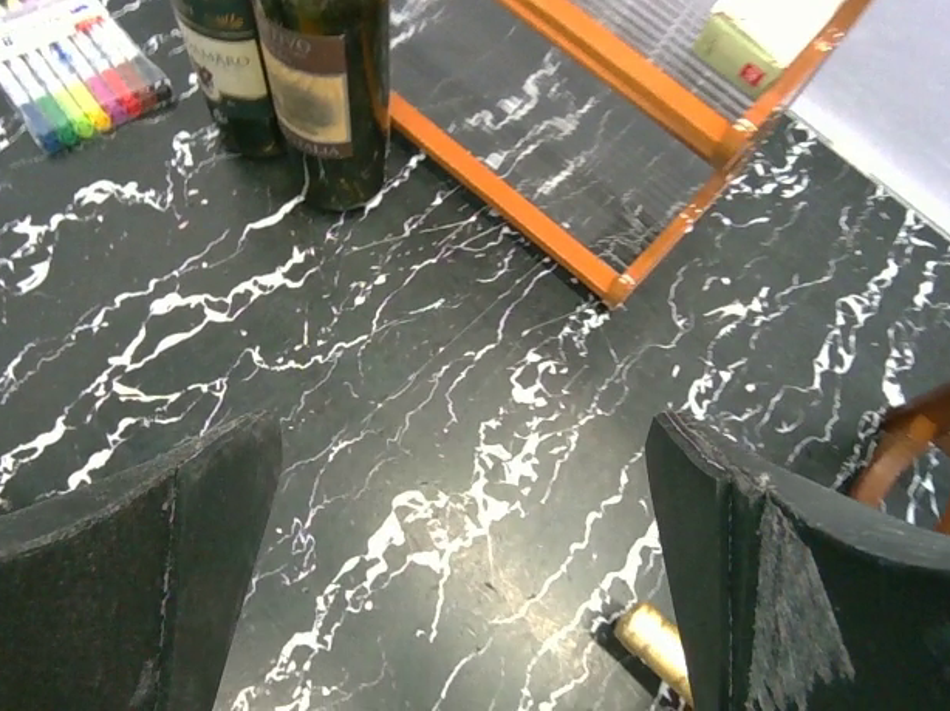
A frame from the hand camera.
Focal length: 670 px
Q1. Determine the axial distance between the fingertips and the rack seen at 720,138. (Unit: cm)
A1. 25.3

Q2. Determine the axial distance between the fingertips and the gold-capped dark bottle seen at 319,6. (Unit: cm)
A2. 26.8

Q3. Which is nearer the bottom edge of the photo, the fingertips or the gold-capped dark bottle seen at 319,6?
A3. the fingertips

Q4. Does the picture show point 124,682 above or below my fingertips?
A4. below

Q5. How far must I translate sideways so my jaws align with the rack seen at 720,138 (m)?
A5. right 0.136

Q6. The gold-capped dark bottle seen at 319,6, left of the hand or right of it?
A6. left

